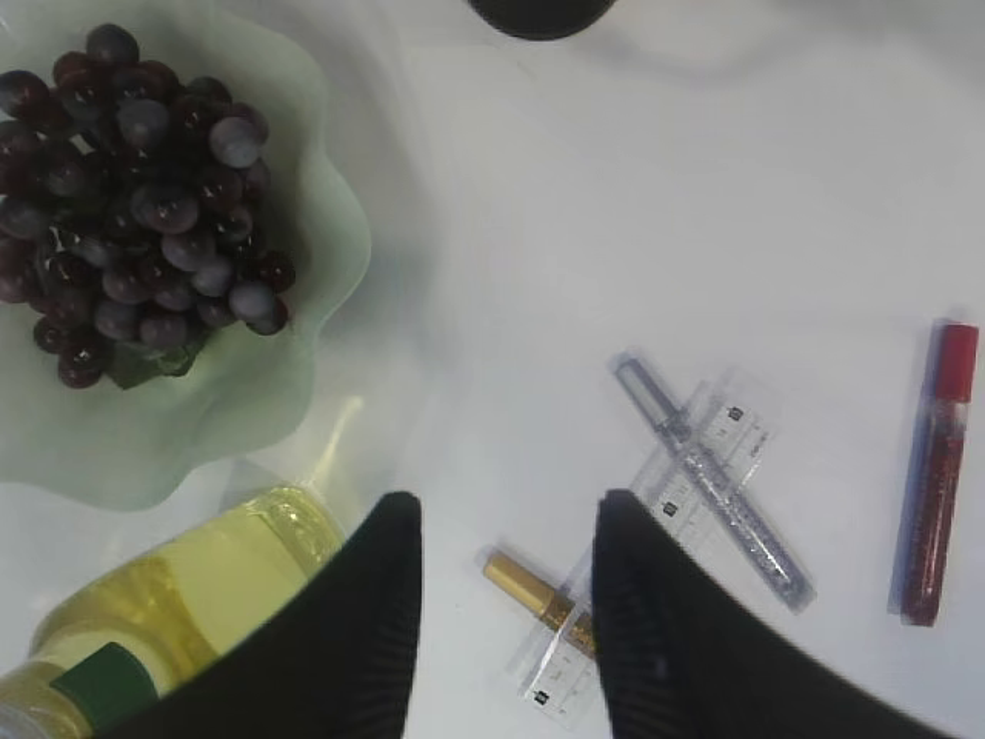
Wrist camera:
(1) Express, in the camera's frame, the shift needed to bring the red glue at (933, 471) to the location of the yellow bottle at (185, 593): left/right, up/down, forward/back.
Solution: left 28.1 centimeters; down 2.3 centimeters; back 8.7 centimeters
(2) The gold glue at (539, 593) is fixed in place; which horizontal direction should the red glue at (933, 471) be shifted to reach it?
Solution: left
(3) To get the red glue at (933, 471) onto the gold glue at (539, 593), is the required image direction down or up?
Solution: down
(4) gripper goes 7 centimeters forward, fingertips short of the gold glue at (539, 593)?
Solution: yep
